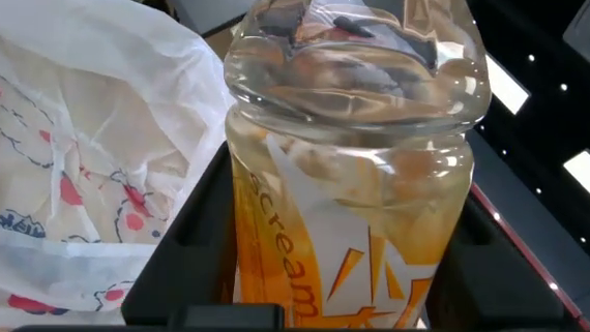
Now find how far the spot at x=74, y=175 is from the spot at x=95, y=137.
1) 2.9 inches
2) 4.1 inches

1

Now determine: the spot at x=177, y=106 or the spot at x=74, y=175, which is farther from the camera?
1) the spot at x=177, y=106
2) the spot at x=74, y=175

1

Could you figure out which of the spot at x=153, y=20 and the spot at x=183, y=172 is farther away?
1) the spot at x=153, y=20
2) the spot at x=183, y=172

2

is the spot at x=89, y=287 further away than 4 inches from cam
1) No
2) Yes

2

From the camera, how far is the spot at x=207, y=117?
1) 37.3 inches
2) 23.9 inches
3) 58.2 inches
4) 15.3 inches

4

Say the depth of the spot at x=95, y=137.
1) 21.1 inches
2) 9.0 inches
3) 13.8 inches
4) 5.9 inches

3

